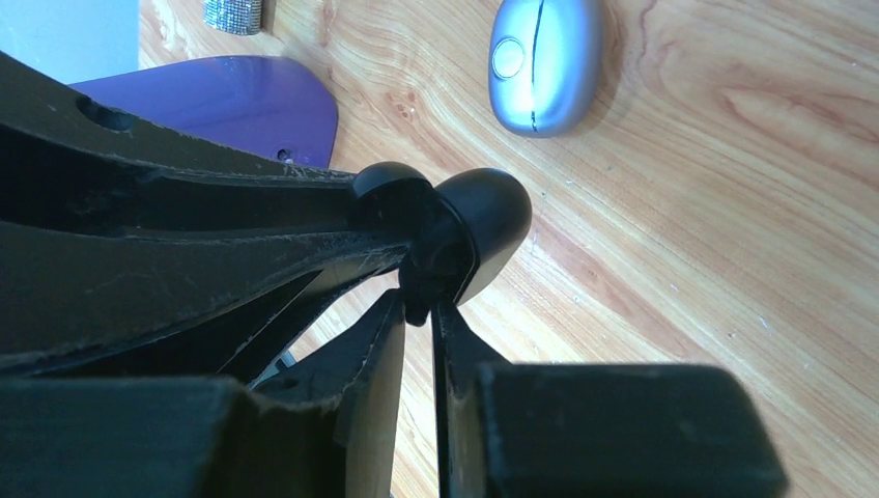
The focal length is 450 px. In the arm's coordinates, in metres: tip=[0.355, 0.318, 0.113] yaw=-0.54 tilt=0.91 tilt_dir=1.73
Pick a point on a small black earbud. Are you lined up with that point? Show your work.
Small black earbud: at (418, 303)
Spot straight below the gripper: (549, 247)
Error right in the picture ≈ 0.010 m, ignoring height (the point only appears left of the landing spot because of the viewpoint)
Error up in the picture ≈ 0.005 m, ignoring height (the point only appears below the landing spot because of the viewpoint)
Picture right, in the arm's axes = (cos(yaw), sin(yaw)) = (cos(-0.54), sin(-0.54)) = (0.858, -0.514)
Picture up, in the arm's axes = (-sin(yaw), cos(yaw)) = (0.514, 0.858)
Move = error right × picture right + error up × picture up = 0.010 × (0.858, -0.514) + 0.005 × (0.514, 0.858) = (0.011, -0.001) m
Goal = tip + move = (0.355, 0.318) + (0.011, -0.001) = (0.366, 0.317) m
Distance to move = √(0.011² + (-0.001)²) = 0.011 m
Lined up (within 0.02 m)? 0.011 < 0.02, so yes
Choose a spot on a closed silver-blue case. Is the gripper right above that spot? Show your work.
Closed silver-blue case: at (544, 63)
Spot straight below the gripper: (549, 247)
Error right in the picture ≈ 0.008 m
Error up in the picture ≈ 0.082 m
Picture right, in the arm's axes = (cos(yaw), sin(yaw)) = (cos(-0.54), sin(-0.54)) = (0.858, -0.514)
Picture up, in the arm's axes = (-sin(yaw), cos(yaw)) = (0.514, 0.858)
Move = error right × picture right + error up × picture up = 0.008 × (0.858, -0.514) + 0.082 × (0.514, 0.858) = (0.049, 0.066) m
Goal = tip + move = (0.355, 0.318) + (0.049, 0.066) = (0.404, 0.384) m
Distance to move = √(0.049² + 0.066²) = 0.082 m
Lined up (within 0.02 m)? 0.082 ≥ 0.02, so no
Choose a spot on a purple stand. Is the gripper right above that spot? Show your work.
Purple stand: at (228, 99)
Spot straight below the gripper: (549, 247)
Error right in the picture ≈ -0.180 m
Error up in the picture ≈ 0.079 m
Picture right, in the arm's axes = (cos(yaw), sin(yaw)) = (cos(-0.54), sin(-0.54)) = (0.858, -0.514)
Picture up, in the arm's axes = (-sin(yaw), cos(yaw)) = (0.514, 0.858)
Move = error right × picture right + error up × picture up = -0.180 × (0.858, -0.514) + 0.079 × (0.514, 0.858) = (-0.114, 0.160) m
Goal = tip + move = (0.355, 0.318) + (-0.114, 0.160) = (0.241, 0.478) m
Distance to move = √((-0.114)² + 0.160²) = 0.196 m
Lined up (within 0.02 m)? 0.196 ≥ 0.02, so no
